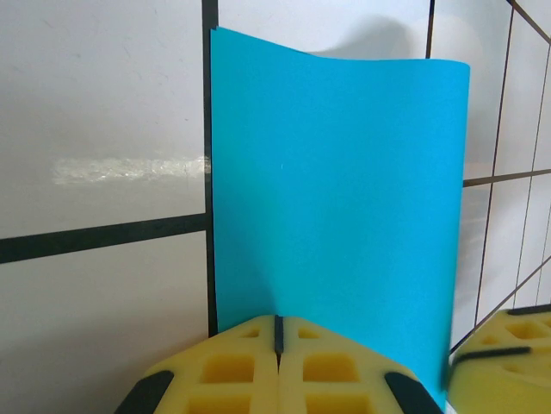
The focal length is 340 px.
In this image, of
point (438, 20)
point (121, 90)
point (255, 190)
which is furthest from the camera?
point (438, 20)

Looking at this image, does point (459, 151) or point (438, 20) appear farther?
point (438, 20)

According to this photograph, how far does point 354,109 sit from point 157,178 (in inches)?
2.24

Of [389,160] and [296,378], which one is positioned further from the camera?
[389,160]

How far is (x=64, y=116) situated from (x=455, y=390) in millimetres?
126

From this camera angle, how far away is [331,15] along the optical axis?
0.10 meters

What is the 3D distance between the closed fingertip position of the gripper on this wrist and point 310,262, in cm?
2.1

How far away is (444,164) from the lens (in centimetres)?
10.1

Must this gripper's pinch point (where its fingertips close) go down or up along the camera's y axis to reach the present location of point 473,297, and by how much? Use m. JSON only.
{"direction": "down", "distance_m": 0.023}

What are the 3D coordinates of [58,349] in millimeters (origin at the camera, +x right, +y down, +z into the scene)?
(-39, 25, 61)

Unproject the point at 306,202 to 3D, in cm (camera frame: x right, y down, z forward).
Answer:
(0.9, -0.2, 9.5)

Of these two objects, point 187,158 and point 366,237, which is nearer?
point 187,158

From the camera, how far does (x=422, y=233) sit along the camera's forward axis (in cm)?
10.2

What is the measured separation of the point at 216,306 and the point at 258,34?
66 millimetres

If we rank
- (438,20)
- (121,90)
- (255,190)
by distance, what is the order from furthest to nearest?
(438,20) > (255,190) > (121,90)

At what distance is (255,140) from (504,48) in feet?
0.63

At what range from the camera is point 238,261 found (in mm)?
85

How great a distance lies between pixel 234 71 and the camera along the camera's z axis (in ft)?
0.25

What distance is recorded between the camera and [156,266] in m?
0.07

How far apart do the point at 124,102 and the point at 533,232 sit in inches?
14.40

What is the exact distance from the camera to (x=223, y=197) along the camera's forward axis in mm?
80

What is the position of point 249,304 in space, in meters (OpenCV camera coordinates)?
(-0.006, 0.025, 0.089)

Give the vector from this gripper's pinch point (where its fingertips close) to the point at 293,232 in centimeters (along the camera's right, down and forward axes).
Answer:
(0.4, -2.8, 0.0)

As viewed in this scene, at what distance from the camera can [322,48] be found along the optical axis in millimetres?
95

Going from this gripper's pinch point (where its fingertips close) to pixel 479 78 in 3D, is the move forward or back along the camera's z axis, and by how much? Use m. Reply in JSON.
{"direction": "forward", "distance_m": 0.081}

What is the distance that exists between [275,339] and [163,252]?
1.23 inches

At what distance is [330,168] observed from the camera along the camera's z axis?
3.75 inches
